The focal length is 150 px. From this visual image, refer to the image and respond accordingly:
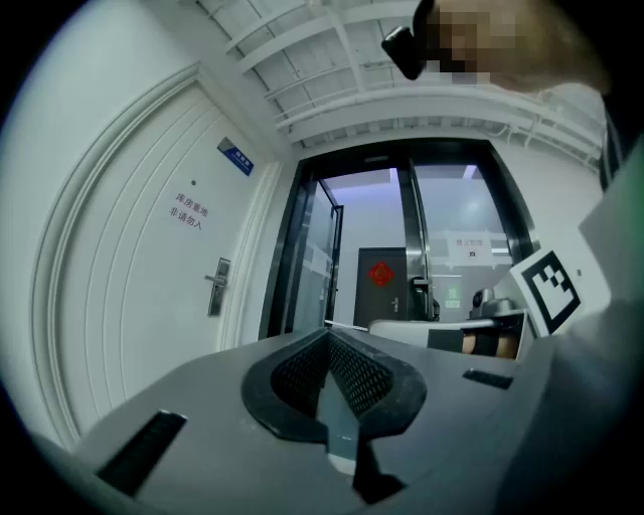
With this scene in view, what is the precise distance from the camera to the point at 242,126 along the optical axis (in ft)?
2.61

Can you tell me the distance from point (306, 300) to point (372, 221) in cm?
361.1

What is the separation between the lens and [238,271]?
33.23 inches

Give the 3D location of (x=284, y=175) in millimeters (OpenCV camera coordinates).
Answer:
(-360, -753, 1292)

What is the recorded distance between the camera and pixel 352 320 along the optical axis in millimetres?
3310

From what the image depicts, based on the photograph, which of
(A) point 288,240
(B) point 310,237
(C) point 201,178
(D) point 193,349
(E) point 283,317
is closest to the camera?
(D) point 193,349

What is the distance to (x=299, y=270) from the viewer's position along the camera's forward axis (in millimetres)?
1147

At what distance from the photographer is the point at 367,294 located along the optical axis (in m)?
3.48

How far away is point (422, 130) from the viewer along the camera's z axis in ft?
3.83

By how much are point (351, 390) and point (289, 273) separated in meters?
1.04

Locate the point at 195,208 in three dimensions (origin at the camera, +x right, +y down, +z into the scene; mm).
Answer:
(-647, -243, 621)

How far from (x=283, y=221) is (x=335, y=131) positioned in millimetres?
1215

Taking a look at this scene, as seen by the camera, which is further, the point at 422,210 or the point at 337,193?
the point at 337,193

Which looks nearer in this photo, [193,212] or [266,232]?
[193,212]

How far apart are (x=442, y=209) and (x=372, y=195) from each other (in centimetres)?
336.1

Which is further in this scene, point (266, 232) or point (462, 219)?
point (462, 219)

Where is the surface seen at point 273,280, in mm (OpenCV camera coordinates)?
(-361, 174, 1064)

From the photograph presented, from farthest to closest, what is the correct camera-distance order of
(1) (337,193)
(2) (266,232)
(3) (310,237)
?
(1) (337,193)
(3) (310,237)
(2) (266,232)

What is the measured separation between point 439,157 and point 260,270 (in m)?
2.02

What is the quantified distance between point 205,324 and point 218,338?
0.402 ft

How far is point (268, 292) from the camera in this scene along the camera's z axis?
40.84 inches

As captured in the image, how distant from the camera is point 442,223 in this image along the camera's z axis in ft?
4.60

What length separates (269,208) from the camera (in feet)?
3.54
